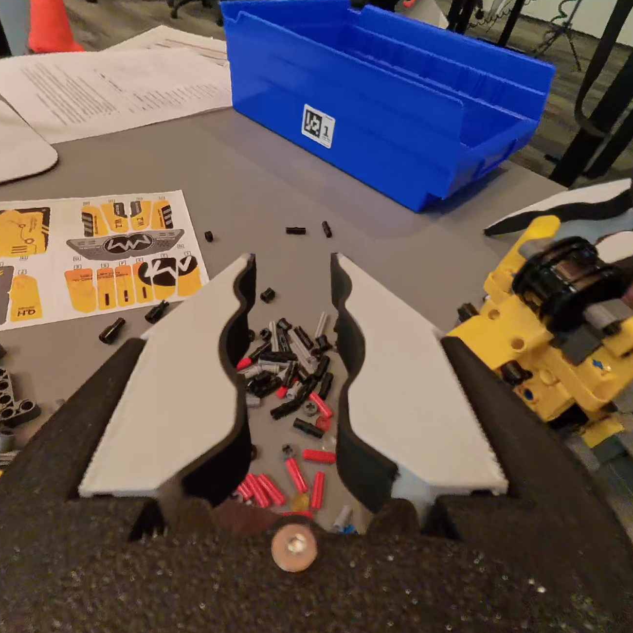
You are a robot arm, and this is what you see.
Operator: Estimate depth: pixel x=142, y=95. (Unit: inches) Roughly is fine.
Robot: Approximately 17 in.
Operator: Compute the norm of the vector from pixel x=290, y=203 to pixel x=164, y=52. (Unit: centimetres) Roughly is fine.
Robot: Approximately 40 cm.
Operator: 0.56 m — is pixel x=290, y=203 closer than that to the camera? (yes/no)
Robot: Yes.
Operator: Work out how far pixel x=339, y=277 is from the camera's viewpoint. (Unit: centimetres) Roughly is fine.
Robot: Approximately 13 cm.
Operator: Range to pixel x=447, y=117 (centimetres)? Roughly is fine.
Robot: Approximately 29 cm.
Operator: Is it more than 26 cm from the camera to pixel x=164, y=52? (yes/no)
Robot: Yes.
